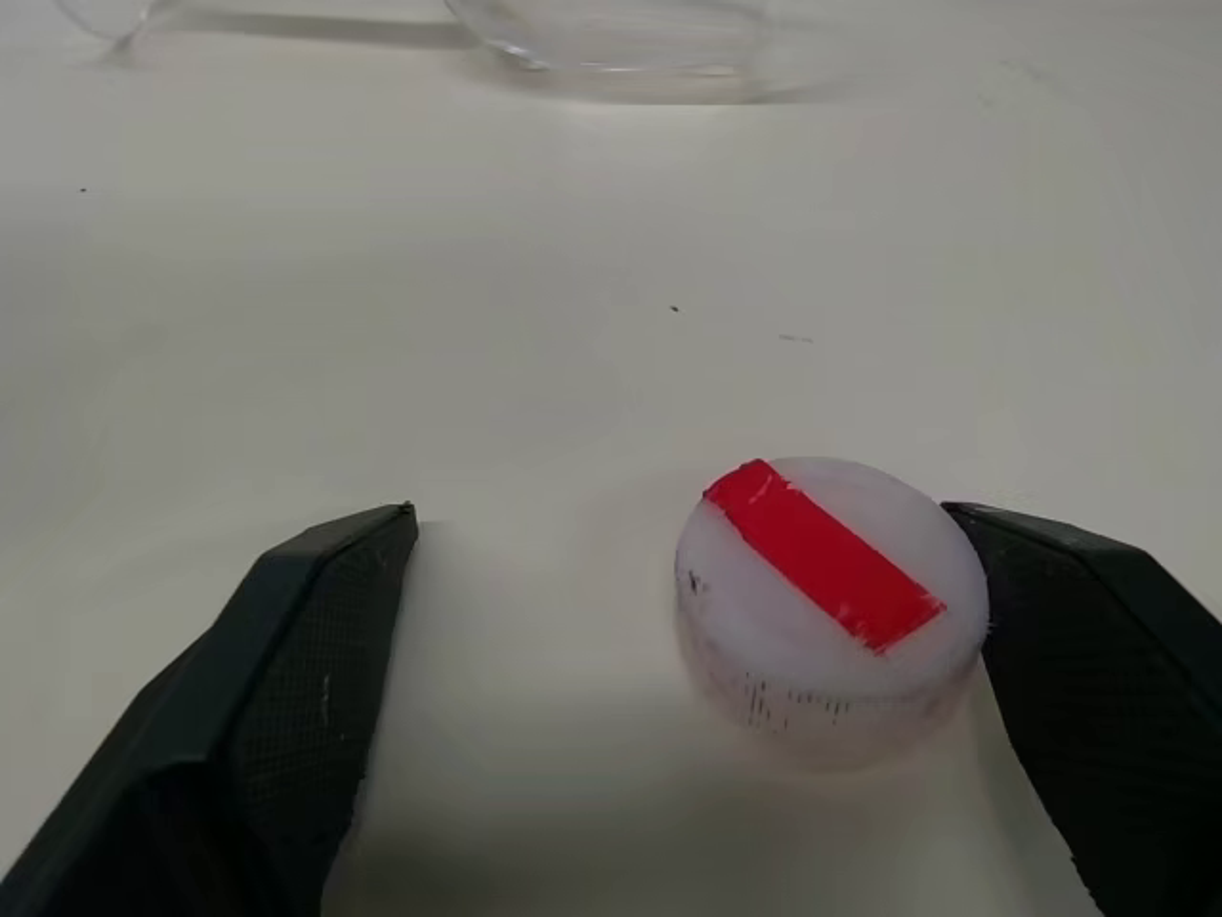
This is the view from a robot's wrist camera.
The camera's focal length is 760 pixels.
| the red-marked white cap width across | 1.3 in |
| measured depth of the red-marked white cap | 3.3 in |
